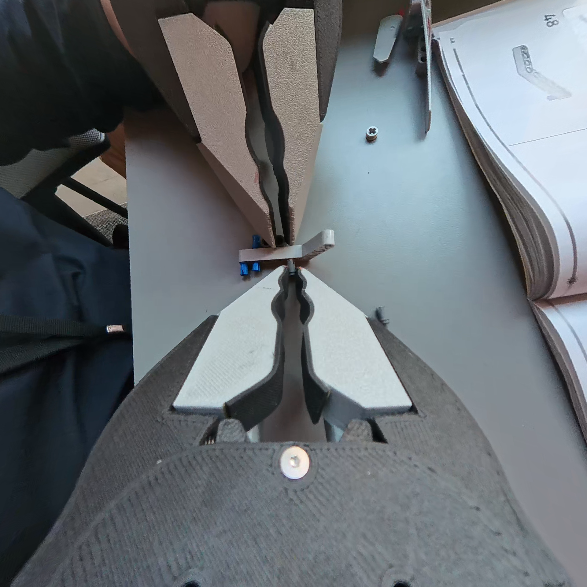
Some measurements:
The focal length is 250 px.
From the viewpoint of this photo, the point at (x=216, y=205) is 17.7 centimeters away.
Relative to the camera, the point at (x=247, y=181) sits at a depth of 12.3 centimeters.
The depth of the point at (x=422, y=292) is 13.9 centimeters.
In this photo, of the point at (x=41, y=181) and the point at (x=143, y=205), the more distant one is the point at (x=41, y=181).
